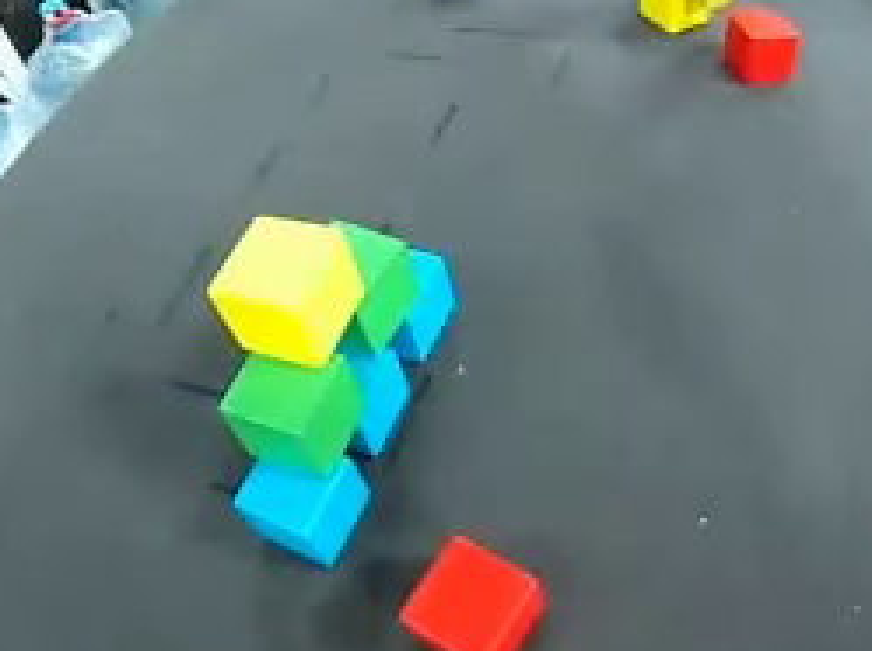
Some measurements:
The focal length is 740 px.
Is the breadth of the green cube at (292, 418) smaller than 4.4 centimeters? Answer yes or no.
yes
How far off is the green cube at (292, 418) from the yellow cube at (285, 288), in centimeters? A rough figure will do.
approx. 4 centimeters
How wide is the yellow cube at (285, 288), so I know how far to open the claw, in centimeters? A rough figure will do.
approx. 4 centimeters
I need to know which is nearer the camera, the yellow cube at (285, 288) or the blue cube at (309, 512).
the yellow cube
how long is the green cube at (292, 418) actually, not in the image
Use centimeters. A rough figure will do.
approx. 4 centimeters
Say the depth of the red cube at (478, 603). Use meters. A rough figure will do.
approx. 0.21 meters
